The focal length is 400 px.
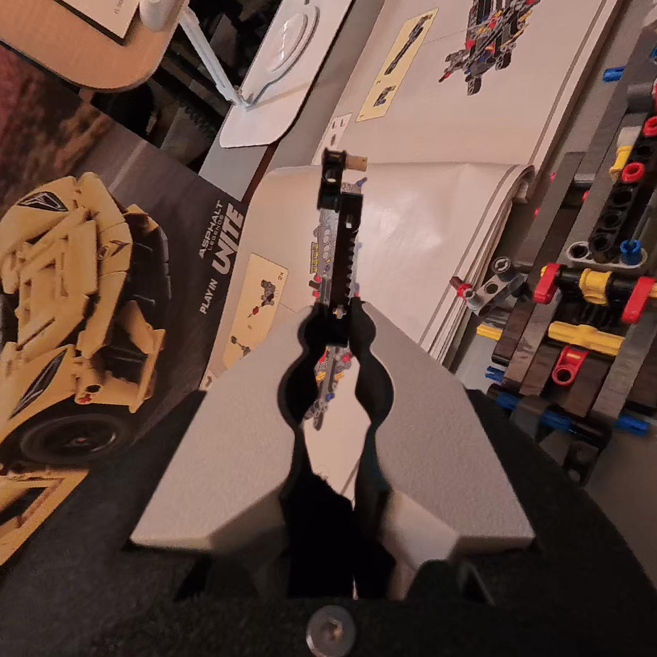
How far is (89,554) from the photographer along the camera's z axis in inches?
2.39

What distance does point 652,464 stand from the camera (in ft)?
0.404

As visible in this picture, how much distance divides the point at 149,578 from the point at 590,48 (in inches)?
10.08

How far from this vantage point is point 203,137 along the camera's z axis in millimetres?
2392

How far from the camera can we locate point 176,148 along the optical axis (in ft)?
8.534

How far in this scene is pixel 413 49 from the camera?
28.8cm

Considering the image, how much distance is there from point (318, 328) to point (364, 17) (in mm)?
356

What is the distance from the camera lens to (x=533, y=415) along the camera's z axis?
0.128 m

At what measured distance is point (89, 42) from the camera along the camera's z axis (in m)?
0.299

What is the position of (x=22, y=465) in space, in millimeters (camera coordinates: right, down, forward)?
(-201, 92, 264)

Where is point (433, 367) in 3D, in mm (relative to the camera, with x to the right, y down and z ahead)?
(28, 11, 102)

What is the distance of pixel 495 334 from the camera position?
0.166 metres

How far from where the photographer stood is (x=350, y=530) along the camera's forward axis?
0.102 metres

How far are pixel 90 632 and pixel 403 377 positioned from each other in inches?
2.91

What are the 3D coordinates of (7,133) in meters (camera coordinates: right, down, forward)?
(-0.189, -0.114, 0.252)

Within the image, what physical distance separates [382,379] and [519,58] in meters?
0.212

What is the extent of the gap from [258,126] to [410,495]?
1.469 feet
